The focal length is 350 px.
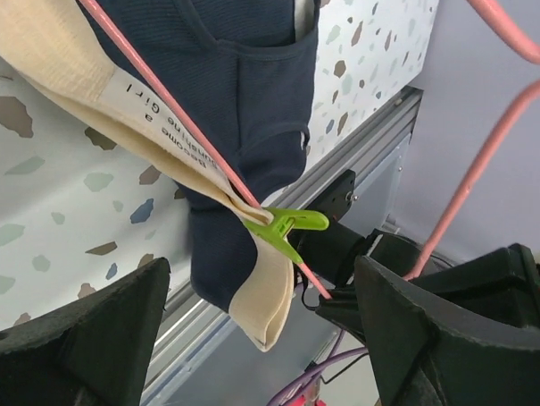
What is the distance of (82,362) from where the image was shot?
0.266 feet

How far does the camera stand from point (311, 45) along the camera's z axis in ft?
0.81

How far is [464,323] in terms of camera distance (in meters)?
0.07

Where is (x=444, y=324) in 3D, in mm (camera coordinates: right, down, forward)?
(38, 27, 74)

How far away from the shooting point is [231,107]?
0.23m

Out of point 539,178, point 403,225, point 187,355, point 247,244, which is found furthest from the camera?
point 403,225

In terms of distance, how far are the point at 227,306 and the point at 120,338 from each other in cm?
13.0

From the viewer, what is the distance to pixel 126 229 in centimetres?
21.3

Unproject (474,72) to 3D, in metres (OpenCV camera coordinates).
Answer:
(0.277, -0.176, 0.458)

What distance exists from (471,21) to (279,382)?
0.64 meters

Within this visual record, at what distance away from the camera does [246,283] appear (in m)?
0.21

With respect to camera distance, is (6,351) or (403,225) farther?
(403,225)

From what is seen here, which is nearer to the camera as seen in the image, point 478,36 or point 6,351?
point 6,351

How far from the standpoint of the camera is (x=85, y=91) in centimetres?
13.3

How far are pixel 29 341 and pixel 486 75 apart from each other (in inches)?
21.46

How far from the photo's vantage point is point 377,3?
317mm

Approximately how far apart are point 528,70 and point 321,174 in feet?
0.95
